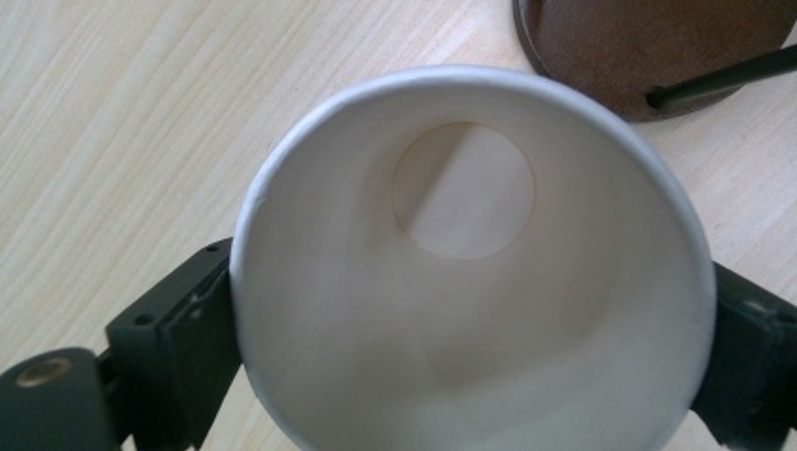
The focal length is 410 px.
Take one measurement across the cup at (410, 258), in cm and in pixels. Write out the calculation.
Actual size ≈ 7.6 cm
Edge pixels: (232, 258), (709, 258)
Apparent size = 709 − 232 = 477 px
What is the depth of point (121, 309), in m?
0.20
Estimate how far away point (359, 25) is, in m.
0.18
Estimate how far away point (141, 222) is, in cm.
19.8
